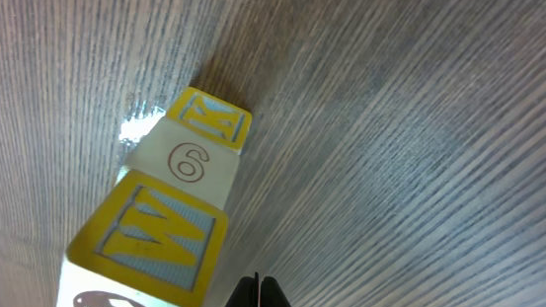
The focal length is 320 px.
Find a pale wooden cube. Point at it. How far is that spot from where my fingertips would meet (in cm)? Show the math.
Where the fingertips would meet: at (257, 291), depth ≈ 9.5 cm
Pale wooden cube: at (146, 244), depth ≈ 7.6 cm
Forward = object depth − fingertip depth = 7.6 − 9.5 = -1.9 cm
Right of the fingertips ≈ -2.6 cm
Down from the fingertips ≈ -1.8 cm
Straight-line distance = √(forward² + right² + down²) = √((-1.9)² + (-2.6)² + (-1.8)²) = 3.7 cm
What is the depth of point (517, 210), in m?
0.148
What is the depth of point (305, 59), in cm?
12.0
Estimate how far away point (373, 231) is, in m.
0.169
